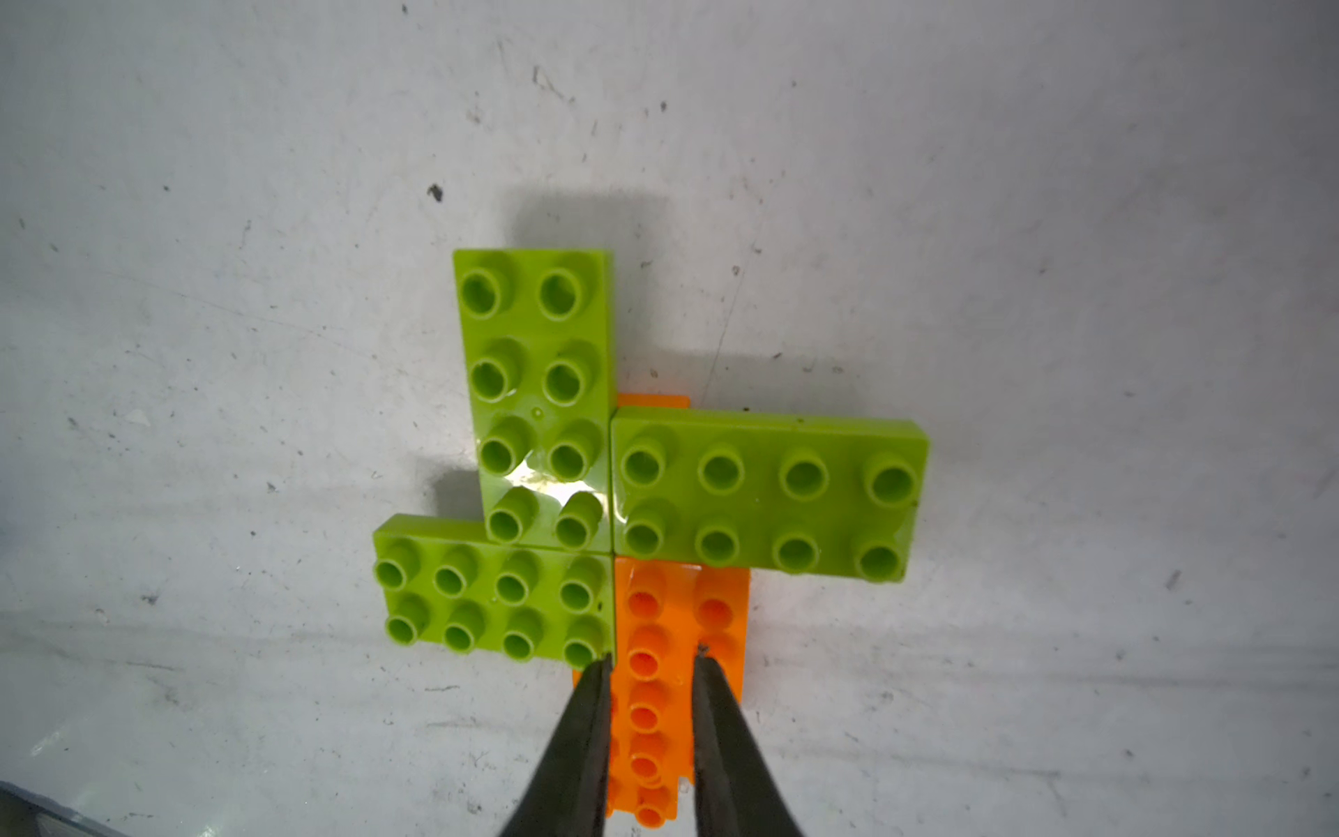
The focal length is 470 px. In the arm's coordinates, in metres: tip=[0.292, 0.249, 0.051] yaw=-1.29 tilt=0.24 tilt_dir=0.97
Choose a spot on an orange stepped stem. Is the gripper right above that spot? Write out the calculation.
Orange stepped stem: at (676, 651)
Where the gripper would land: (671, 620)
Offset right in the image ≈ 0.001 m
Offset up in the image ≈ -0.009 m
Image right, in the arm's axes = (cos(yaw), sin(yaw)) = (cos(-1.29), sin(-1.29)) = (0.277, -0.961)
Image up, in the arm's axes = (-sin(yaw), cos(yaw)) = (0.961, 0.277)
Move = offset right * image right + offset up * image up = 0.001 * (0.277, -0.961) + (-0.009) * (0.961, 0.277) = (-0.008, -0.003) m
Goal = tip + move = (0.292, 0.249) + (-0.008, -0.003) = (0.284, 0.246) m
Length of the move = sqrt((-0.008)^2 + (-0.003)^2) = 0.009 m
Lined up (within 0.02 m)? 0.009 < 0.02, so yes
